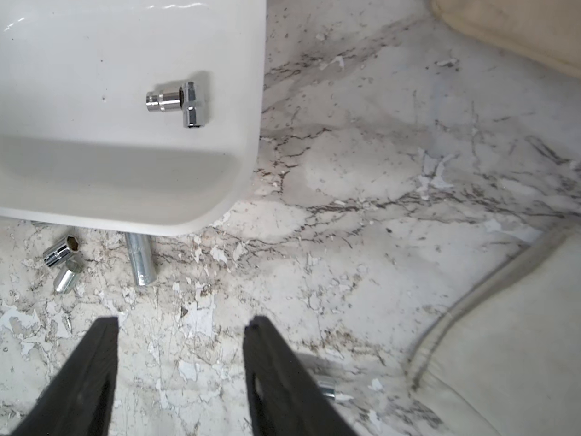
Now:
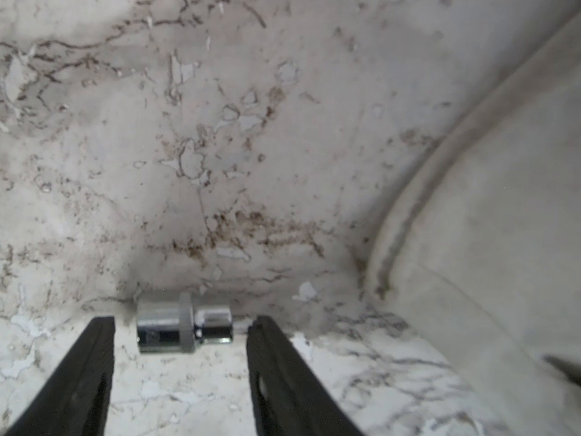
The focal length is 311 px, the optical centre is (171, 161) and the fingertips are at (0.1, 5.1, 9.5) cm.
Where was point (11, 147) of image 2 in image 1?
[230, 280]
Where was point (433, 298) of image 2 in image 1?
[451, 403]
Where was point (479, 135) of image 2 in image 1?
[464, 314]
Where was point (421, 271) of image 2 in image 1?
[441, 383]
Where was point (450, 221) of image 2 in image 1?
[454, 357]
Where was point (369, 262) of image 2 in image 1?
[410, 371]
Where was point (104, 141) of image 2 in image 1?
[273, 284]
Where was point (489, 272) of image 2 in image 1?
[483, 393]
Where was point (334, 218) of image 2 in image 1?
[390, 344]
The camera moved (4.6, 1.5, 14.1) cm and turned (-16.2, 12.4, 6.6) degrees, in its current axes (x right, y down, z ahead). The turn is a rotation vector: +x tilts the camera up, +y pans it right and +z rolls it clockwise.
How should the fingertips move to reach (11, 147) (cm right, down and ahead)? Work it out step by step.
Match in image 1: (230, 280)
Lens distortion: small
Without the rotation = (230, 280) rotated by (16.2, -12.4, -6.6) degrees = (168, 182)
Parallax in x = 168 - 11 = 157 px
Pixels from centre = 168 - 171 = -3 px
Depth = (focal length * move right - pixels from centre * move ahead) / parallax = (311 * 4.6 - (-3) * 14.1) / 157 = (1430.6 - (-42.3)) / 157 = 1472.9 / 157 = 9.4 cm
Right of the camera = (x - centre x) * depth / focal length = (11 - 171) * 9.4 / 311 = -4.8 cm
Down from the camera = (y - centre y) * depth / focal length = (147 - 161) * 9.4 / 311 = -0.4 cm
Offset = (right, down, depth) - fingertips = (-4.8, -0.4, 9.4) - (0.1, 5.1, 9.5) = (-4.9, -5.5, -0.1) cm
Between the fingers? no
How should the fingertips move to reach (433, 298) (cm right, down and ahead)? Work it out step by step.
Match in image 1: (451, 403)
Lens distortion: small
Without the rotation = (451, 403) rotated by (16.2, -12.4, -6.6) degrees = (336, 242)
Parallax in x = 336 - 433 = -97 px
Pixels from centre = 336 - 171 = 165 px
Depth = (focal length * move right - pixels from centre * move ahead) / parallax = (311 * 4.6 - 165 * 14.1) / (-97) = (1430.6 - 2326.5) / (-97) = -895.9 / (-97) = 9.2 cm
Right of the camera ~ 7.7 cm
Down from the camera ~ 3.8 cm
Offset = (right, down, depth) - fingertips = (7.7, 3.8, 9.2) - (0.1, 5.1, 9.5) = (7.6, -1.3, -0.3) cm
Between the fingers? no
